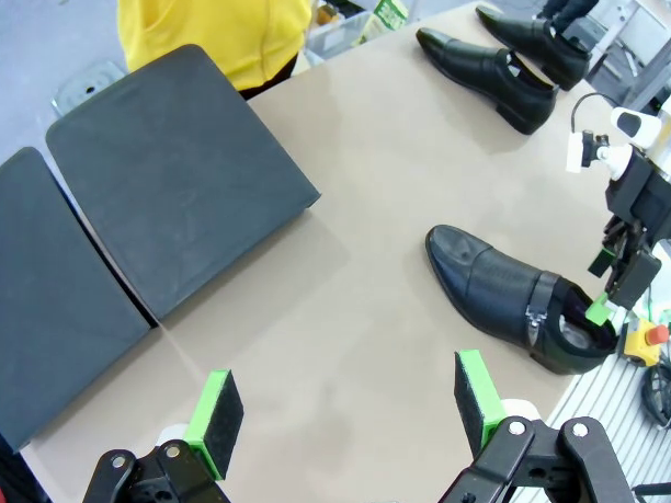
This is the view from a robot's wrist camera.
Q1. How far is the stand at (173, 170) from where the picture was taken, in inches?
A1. 15.0

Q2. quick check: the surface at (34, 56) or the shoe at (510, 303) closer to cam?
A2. shoe at (510, 303)

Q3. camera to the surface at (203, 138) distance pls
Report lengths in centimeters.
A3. 39.6

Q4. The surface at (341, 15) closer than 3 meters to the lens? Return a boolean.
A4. True

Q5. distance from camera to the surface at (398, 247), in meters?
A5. 0.488

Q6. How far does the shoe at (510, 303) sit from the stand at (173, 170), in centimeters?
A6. 39.2

